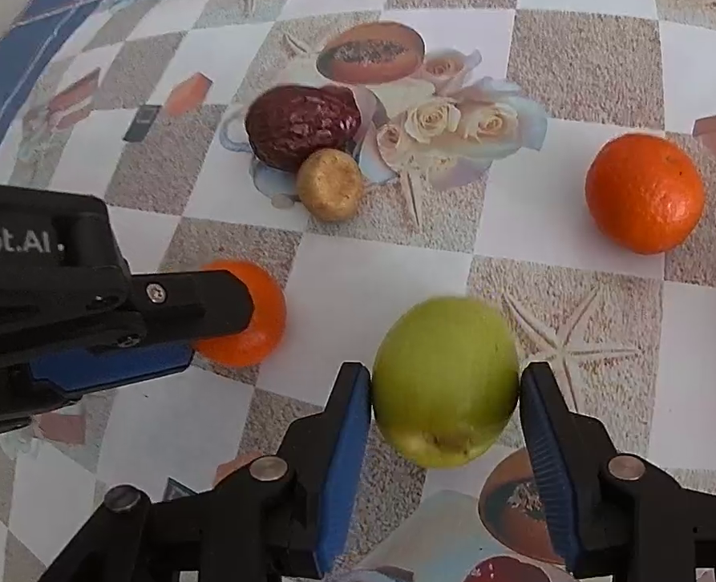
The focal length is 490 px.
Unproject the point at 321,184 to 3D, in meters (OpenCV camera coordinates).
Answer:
(-0.013, -0.036, 0.168)

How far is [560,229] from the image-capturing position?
15.5 centimetres

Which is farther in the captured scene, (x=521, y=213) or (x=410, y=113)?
(x=410, y=113)

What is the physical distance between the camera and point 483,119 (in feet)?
0.585

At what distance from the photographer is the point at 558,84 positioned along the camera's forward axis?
17.2 cm

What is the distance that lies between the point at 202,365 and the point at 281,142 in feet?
0.289

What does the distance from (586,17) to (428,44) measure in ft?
0.241

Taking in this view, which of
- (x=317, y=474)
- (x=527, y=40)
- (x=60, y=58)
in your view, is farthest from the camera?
(x=60, y=58)

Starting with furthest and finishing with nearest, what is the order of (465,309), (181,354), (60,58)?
(60,58), (181,354), (465,309)

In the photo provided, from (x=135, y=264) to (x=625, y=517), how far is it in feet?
0.694

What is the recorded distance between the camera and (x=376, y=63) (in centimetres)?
20.5

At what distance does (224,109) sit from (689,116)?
0.689 feet

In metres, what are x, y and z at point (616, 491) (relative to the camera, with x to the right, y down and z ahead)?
(0.042, 0.035, 0.070)

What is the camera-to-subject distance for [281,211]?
0.639ft

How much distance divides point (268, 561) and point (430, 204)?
13.5 cm

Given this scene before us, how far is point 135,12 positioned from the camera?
311mm

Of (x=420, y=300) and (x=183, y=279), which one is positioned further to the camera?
(x=420, y=300)

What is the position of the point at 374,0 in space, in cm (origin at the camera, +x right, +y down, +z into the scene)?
(0.4, -14.7, 22.1)

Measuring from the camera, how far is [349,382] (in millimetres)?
113

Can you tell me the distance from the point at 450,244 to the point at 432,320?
0.053 meters

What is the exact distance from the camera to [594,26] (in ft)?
0.568

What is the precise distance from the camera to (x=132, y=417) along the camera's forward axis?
183 mm
